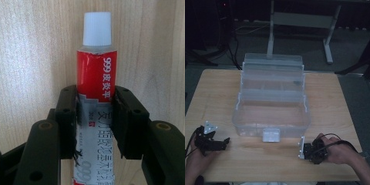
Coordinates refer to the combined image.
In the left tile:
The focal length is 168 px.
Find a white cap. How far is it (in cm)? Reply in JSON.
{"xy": [98, 29], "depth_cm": 6.9}
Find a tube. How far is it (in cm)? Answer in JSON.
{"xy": [95, 65], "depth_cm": 7.3}
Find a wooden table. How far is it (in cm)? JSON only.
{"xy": [10, 58], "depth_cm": 10.0}
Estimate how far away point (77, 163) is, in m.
0.094
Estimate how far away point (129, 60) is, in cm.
10.5
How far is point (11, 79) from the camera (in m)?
0.105
